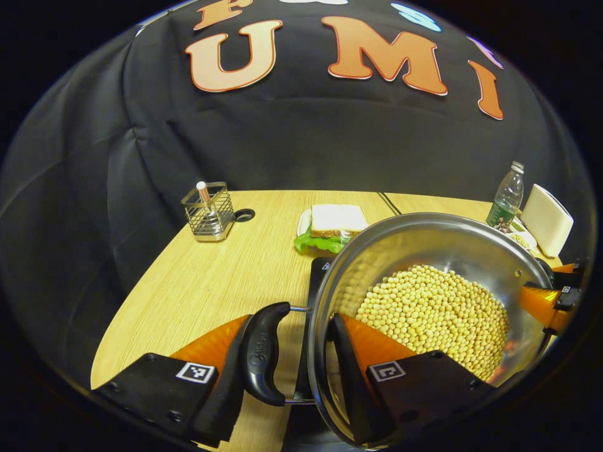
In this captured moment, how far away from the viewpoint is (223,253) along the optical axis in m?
0.35

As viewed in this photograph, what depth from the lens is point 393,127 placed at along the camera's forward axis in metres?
0.43

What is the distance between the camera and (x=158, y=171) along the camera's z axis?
509mm

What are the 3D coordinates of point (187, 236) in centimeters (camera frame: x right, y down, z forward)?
(-25.3, 2.6, 39.1)

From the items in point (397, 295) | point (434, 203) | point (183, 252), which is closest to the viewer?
point (397, 295)

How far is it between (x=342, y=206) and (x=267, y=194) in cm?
23.4

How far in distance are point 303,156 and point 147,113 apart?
1.801 feet

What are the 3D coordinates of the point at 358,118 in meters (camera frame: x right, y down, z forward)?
(0.153, -0.313, 0.431)

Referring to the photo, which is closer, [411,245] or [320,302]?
[320,302]

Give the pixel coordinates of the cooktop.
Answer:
(319, 276)

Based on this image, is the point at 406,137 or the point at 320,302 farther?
the point at 406,137

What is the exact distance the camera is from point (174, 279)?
11.17 inches

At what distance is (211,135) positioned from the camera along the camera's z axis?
500 mm

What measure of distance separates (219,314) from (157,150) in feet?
1.97

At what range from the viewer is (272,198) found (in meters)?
0.53

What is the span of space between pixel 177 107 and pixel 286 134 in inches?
14.68

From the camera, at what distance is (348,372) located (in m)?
0.06

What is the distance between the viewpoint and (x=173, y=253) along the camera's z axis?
1.121 feet
